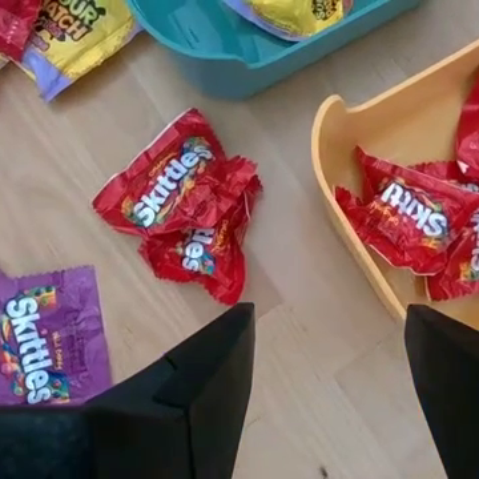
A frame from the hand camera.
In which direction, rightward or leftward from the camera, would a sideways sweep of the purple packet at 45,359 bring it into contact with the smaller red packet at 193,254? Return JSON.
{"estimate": "rightward"}
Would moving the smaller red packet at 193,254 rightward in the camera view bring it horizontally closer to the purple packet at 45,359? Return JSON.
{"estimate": "no"}
